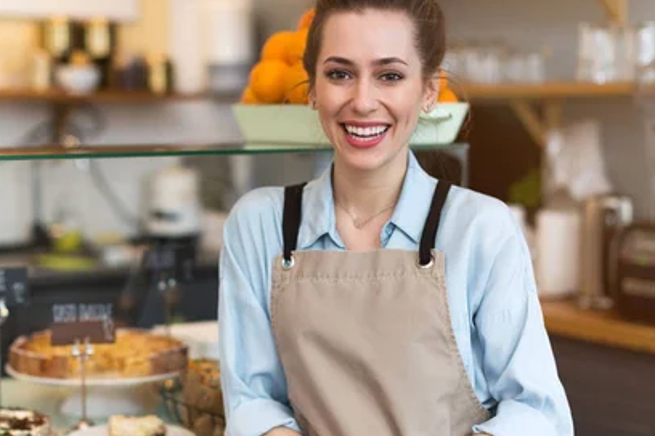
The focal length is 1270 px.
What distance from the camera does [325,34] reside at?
167 cm

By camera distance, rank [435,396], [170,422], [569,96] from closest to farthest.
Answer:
[435,396], [170,422], [569,96]

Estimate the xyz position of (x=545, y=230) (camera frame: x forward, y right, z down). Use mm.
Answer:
(3604, 611, 34)

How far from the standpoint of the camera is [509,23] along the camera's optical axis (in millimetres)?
4063

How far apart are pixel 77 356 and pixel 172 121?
3.25 m

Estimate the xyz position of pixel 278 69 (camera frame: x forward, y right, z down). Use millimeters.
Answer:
(2215, -85, -257)

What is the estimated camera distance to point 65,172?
15.8 ft

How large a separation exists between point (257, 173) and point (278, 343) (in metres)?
0.73

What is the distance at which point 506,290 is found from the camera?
64.9 inches

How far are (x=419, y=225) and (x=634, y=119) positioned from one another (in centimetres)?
214

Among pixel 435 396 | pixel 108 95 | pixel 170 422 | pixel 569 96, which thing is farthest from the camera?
pixel 108 95

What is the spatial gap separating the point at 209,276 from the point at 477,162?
192cm

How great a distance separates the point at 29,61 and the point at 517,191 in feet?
6.44

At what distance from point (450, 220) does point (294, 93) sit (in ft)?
1.93

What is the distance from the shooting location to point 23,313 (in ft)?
7.03

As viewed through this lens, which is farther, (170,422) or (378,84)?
(170,422)

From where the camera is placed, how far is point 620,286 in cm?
326

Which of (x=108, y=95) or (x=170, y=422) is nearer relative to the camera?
(x=170, y=422)

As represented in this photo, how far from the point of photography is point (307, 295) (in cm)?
167

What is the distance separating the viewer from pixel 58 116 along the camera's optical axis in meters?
4.89

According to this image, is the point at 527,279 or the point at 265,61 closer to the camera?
the point at 527,279

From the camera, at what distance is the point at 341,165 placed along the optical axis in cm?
174

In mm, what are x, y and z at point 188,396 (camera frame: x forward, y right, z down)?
(2060, -226, 291)
